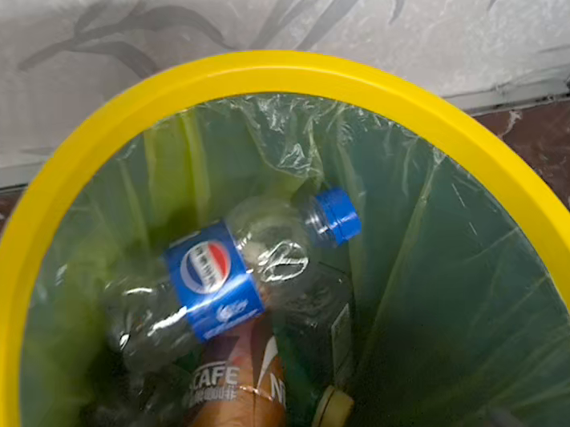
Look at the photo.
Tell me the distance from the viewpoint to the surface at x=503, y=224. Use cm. Around 29.8 cm.
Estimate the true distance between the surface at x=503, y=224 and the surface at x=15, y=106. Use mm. Around 425 mm.
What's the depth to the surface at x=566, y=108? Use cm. Around 77.3 cm.
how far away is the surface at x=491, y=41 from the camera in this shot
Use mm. Around 684 mm.
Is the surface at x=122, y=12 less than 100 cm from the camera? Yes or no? Yes.
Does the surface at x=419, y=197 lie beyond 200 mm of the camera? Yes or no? Yes.
